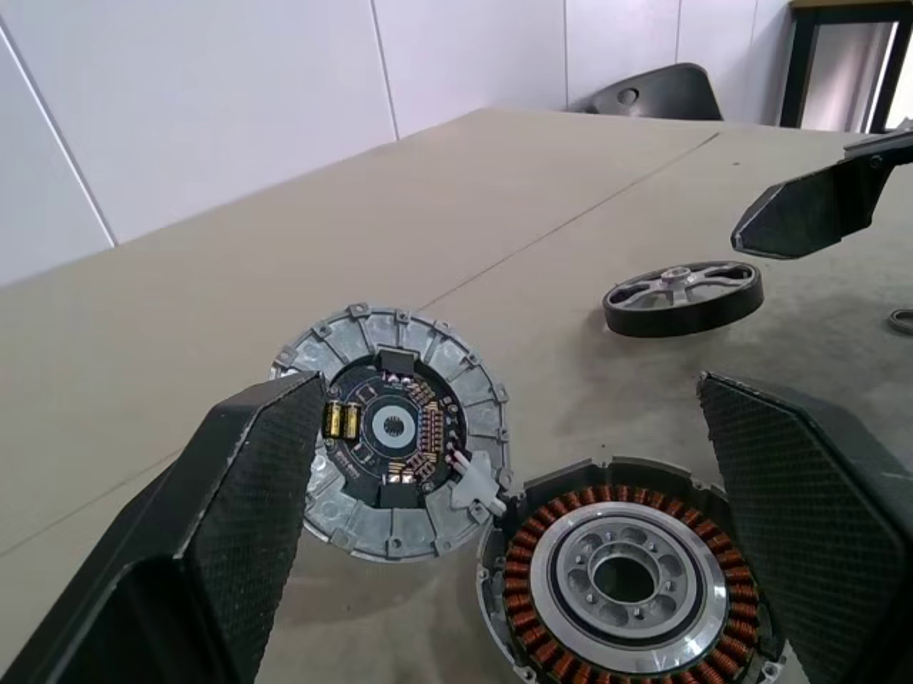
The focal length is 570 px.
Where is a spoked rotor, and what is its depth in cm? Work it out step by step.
Location: (684, 298)
Edge pixels: (603, 311), (763, 288)
Size in the image = sqrt((763 - 603)^2 + (311 - 288)^2) = 162 px
Real size: about 6.5 cm
Distance from the camera = focal length * real size / size in the image = 570 * 6.5 / 162 = 22.9 cm
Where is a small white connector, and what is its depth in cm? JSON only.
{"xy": [478, 486], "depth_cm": 13.4}
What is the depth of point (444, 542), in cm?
12.5
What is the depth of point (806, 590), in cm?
6.9
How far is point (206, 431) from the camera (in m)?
0.070
